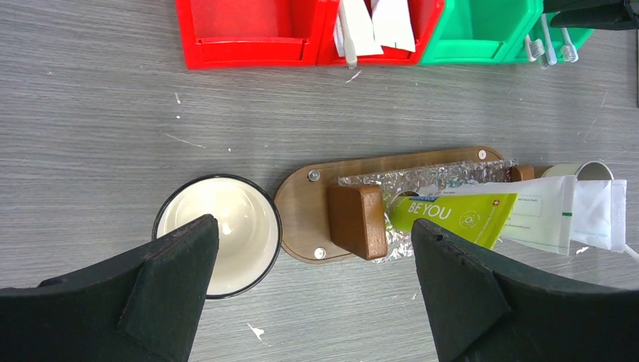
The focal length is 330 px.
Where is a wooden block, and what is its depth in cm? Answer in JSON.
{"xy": [356, 201], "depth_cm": 26.7}
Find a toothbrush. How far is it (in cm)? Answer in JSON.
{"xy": [569, 49], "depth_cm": 40.3}
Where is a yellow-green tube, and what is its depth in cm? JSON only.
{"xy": [471, 215], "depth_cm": 21.4}
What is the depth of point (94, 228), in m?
0.287
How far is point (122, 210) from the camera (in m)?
0.294
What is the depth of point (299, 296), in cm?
35.1
